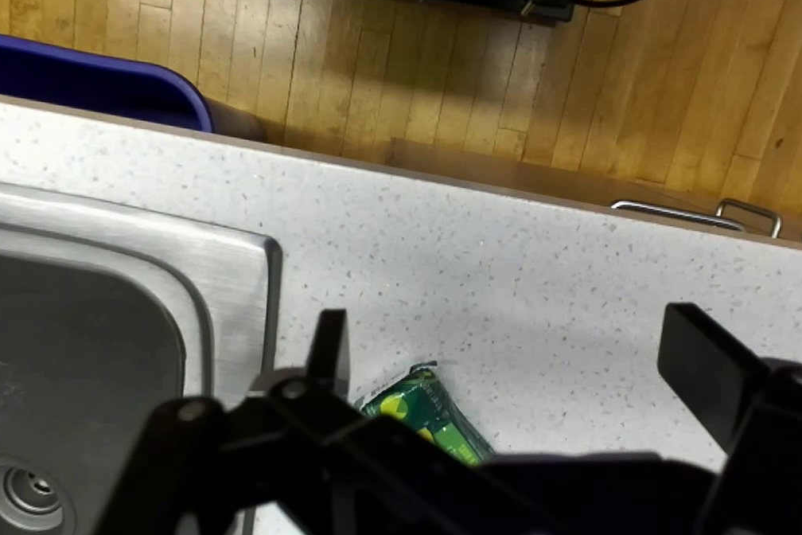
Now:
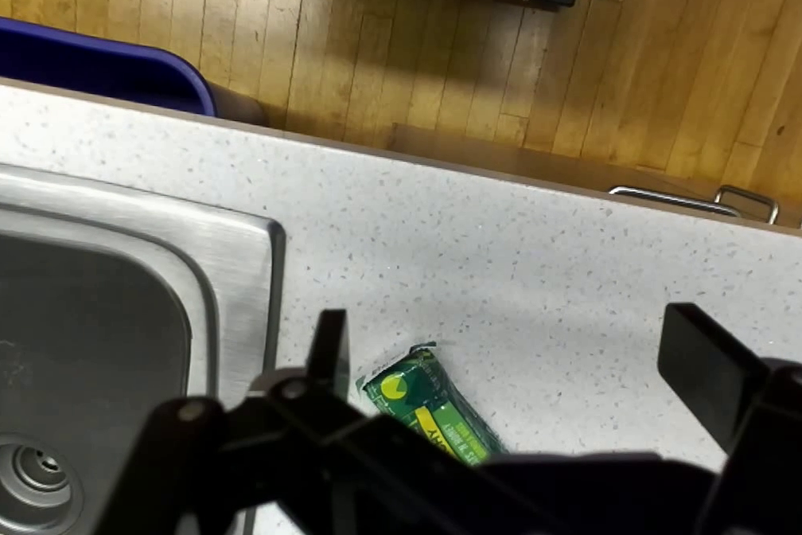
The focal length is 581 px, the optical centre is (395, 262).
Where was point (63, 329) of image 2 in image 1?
[55, 348]
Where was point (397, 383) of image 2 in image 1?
[397, 404]
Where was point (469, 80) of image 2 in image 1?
[467, 94]
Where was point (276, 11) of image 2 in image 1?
[274, 27]
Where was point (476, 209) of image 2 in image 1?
[477, 225]
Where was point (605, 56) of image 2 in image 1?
[603, 71]
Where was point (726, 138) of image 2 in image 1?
[725, 152]
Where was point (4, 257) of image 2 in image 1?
out of view
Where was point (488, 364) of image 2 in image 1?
[491, 383]
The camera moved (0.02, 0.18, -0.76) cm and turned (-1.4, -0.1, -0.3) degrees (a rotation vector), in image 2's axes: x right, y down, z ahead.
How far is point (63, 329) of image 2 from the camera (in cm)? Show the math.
In image 1: (55, 348)
Lens distortion: small
With the camera's turn undone = (55, 348) rotated by (1.4, 0.1, 0.3) degrees = (57, 332)
Shift in x = 57 − 63 = -6 px, too small to triangulate
Depth ≈ 47.0 cm
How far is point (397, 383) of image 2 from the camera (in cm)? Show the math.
In image 1: (397, 404)
Lens distortion: small
With the camera's turn undone = (397, 404) rotated by (1.4, 0.1, 0.3) degrees = (397, 389)
Shift in y = 389 − 383 = 6 px, too small to triangulate
Depth ≈ 31.3 cm
